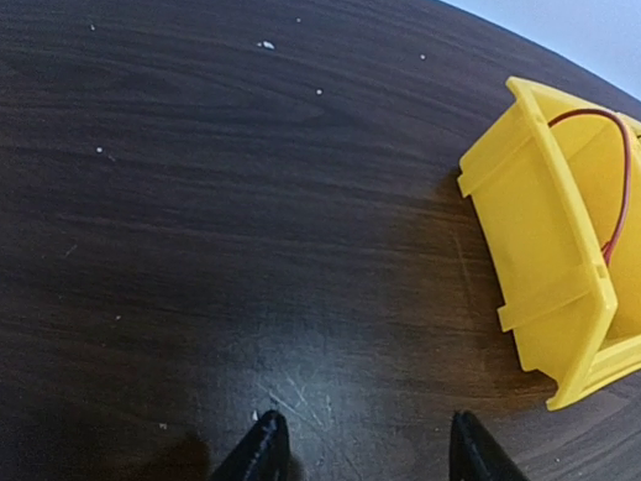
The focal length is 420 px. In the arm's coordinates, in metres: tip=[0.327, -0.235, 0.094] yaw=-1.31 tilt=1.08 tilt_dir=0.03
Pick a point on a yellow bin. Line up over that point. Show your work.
Yellow bin: at (589, 322)
Spot straight below the gripper: (292, 444)
Error right in the image ≈ 0.116 m
Error up in the image ≈ 0.048 m
Image right, in the arm's axes = (cos(yaw), sin(yaw)) = (cos(-1.31), sin(-1.31)) = (0.258, -0.966)
Image up, in the arm's axes = (-sin(yaw), cos(yaw)) = (0.966, 0.258)
Move = error right × image right + error up × image up = 0.116 × (0.258, -0.966) + 0.048 × (0.966, 0.258) = (0.076, -0.100) m
Goal = tip + move = (0.327, -0.235) + (0.076, -0.100) = (0.403, -0.335) m
Length of the move = √(0.076² + (-0.100)²) = 0.126 m
Lined up before moving (within 0.02 m)? 0.126 ≥ 0.02, so no
